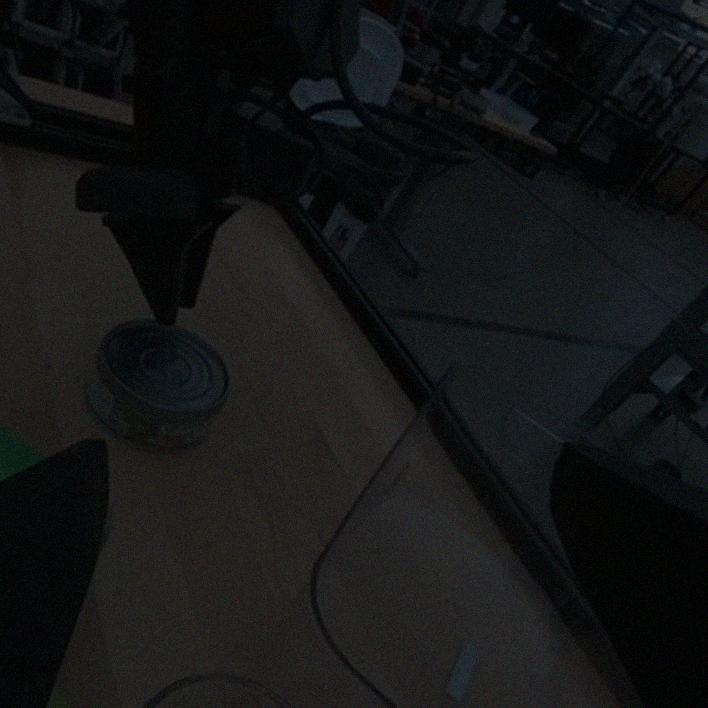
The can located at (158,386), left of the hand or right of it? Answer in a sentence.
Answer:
It's left for the can located at (158,386).
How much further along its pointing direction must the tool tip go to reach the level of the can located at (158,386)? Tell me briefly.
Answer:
Looks like 9.7 in.
